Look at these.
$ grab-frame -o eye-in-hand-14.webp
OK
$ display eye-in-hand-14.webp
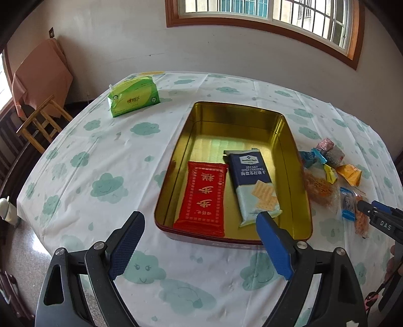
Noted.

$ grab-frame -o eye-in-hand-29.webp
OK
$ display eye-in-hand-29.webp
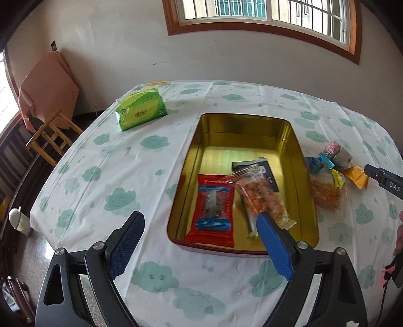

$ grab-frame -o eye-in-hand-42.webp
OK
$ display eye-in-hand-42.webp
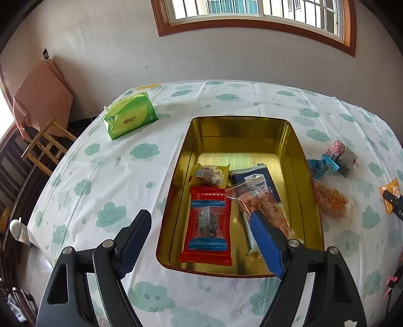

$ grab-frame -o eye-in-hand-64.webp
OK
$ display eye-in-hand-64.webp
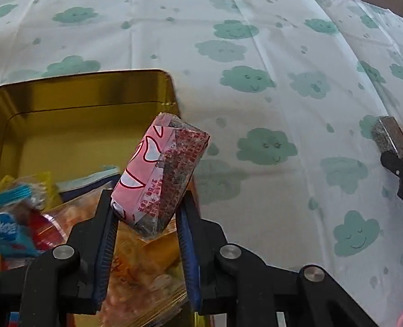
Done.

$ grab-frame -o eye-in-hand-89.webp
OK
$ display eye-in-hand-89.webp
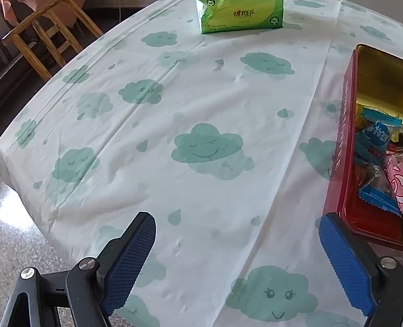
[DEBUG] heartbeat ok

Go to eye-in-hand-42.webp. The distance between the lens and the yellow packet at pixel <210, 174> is 216 millimeters.
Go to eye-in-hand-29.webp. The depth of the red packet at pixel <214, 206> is 183 millimeters.
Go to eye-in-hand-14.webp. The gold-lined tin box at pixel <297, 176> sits 189 millimeters from the camera.
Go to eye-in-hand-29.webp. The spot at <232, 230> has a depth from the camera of 183 millimeters.
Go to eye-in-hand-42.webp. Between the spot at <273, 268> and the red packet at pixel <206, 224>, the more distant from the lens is the red packet at pixel <206, 224>.
